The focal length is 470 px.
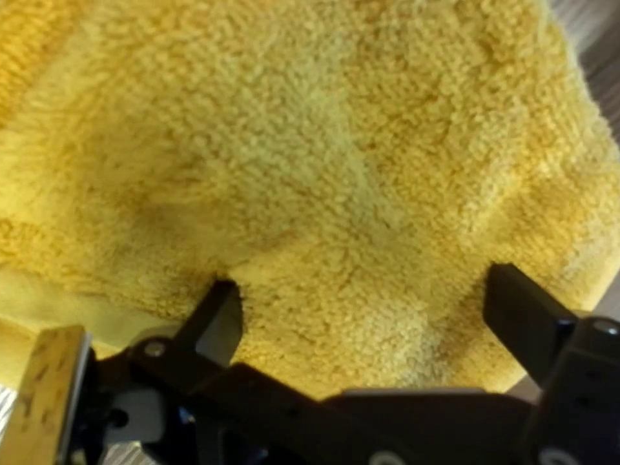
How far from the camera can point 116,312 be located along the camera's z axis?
0.443 feet

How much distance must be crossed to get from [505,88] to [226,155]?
2.91 inches

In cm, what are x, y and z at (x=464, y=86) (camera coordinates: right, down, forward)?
(3.9, -3.7, 12.4)

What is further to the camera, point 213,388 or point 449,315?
point 449,315

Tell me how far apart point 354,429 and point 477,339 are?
10.1cm

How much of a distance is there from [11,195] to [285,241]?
71 millimetres

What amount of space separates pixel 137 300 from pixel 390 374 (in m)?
0.088

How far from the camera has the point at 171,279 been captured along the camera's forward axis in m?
0.136

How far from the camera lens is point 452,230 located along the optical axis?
0.471 ft

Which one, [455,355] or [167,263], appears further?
[455,355]

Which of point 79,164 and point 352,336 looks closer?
point 79,164

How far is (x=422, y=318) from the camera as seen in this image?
15.7cm

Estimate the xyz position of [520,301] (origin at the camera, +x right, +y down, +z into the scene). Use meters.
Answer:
(0.059, 0.019, 0.137)

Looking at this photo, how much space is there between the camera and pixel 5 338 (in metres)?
0.132

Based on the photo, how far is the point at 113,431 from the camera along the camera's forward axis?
0.098m

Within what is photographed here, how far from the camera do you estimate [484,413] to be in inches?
3.53

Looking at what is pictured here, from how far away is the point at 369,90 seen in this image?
0.403 feet

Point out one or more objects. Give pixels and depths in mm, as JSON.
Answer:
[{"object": "towel", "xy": [318, 162], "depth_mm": 124}]
